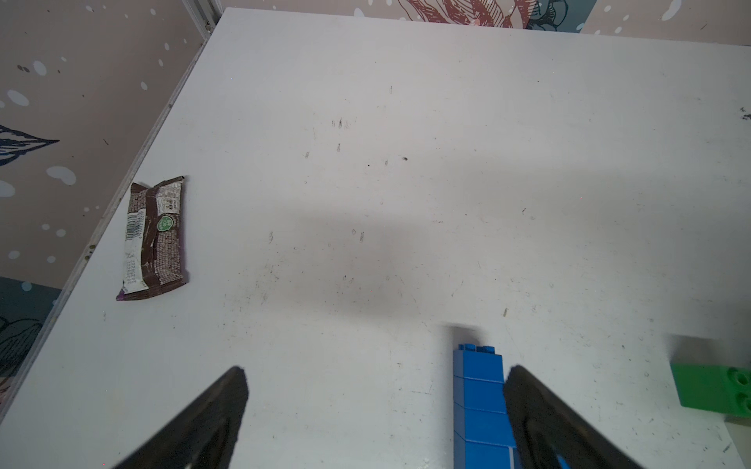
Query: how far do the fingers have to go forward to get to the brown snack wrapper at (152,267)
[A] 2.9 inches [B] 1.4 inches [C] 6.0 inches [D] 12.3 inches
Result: C
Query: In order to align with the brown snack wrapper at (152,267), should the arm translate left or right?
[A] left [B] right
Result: A
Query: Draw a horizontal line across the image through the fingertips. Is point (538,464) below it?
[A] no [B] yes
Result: B
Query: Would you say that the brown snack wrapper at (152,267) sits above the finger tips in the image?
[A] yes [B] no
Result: A
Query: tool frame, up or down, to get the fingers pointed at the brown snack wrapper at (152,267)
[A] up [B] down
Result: B
